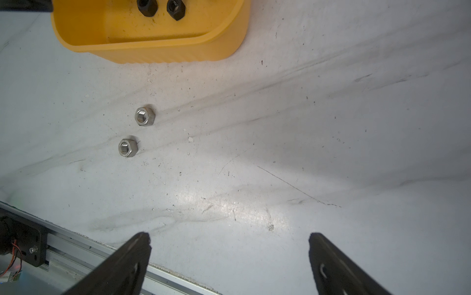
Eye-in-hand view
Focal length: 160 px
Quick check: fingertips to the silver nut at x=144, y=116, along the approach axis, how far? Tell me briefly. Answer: 17.2 cm.
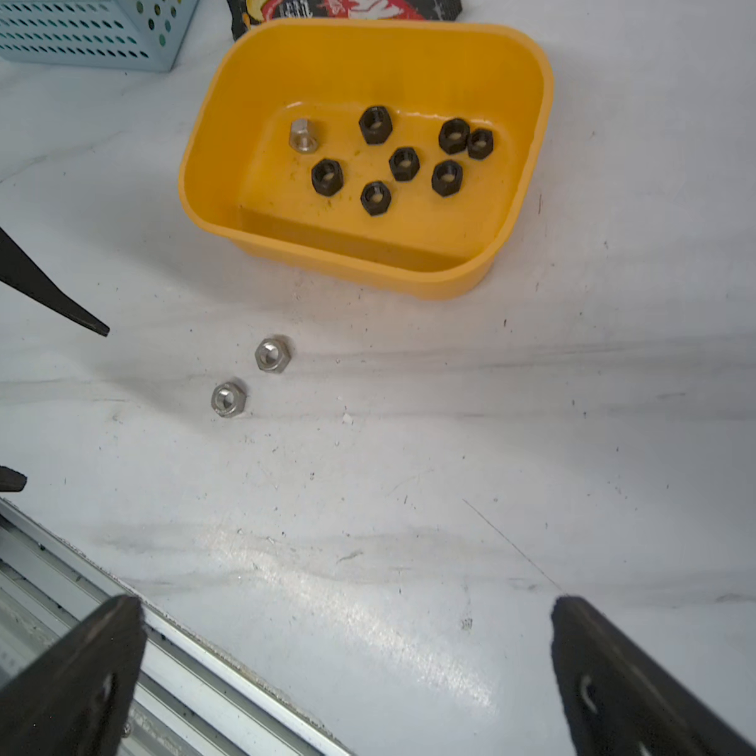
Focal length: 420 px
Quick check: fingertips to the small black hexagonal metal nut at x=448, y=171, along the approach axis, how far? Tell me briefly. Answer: 28.8 cm.
